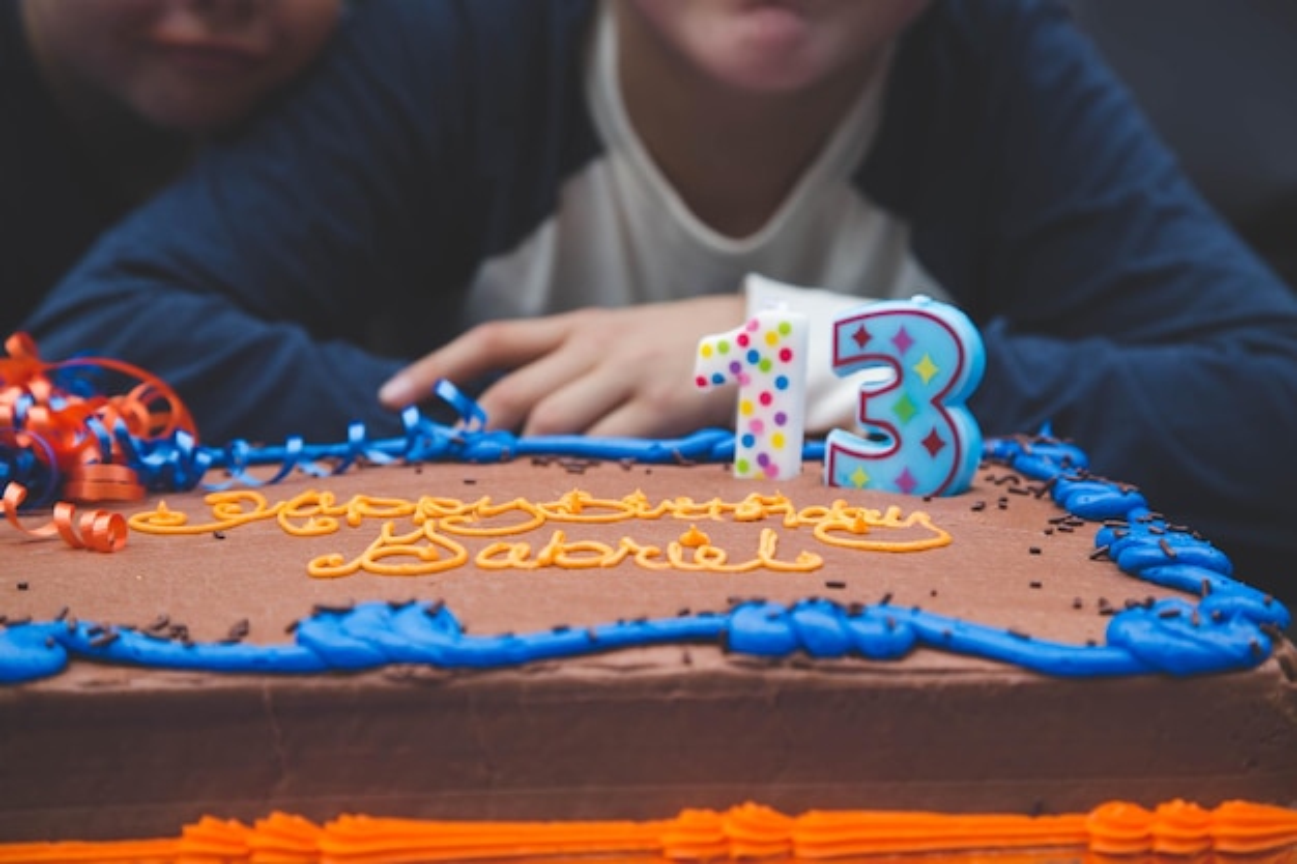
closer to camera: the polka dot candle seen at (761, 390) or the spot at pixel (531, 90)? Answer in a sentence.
Of the spot at pixel (531, 90) and the polka dot candle seen at (761, 390), the one nearer the lens is the polka dot candle seen at (761, 390).
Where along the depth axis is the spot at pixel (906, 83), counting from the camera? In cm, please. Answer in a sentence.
The spot at pixel (906, 83) has a depth from the camera of 103.0 cm.
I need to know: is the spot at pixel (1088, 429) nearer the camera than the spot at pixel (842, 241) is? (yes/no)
Yes.
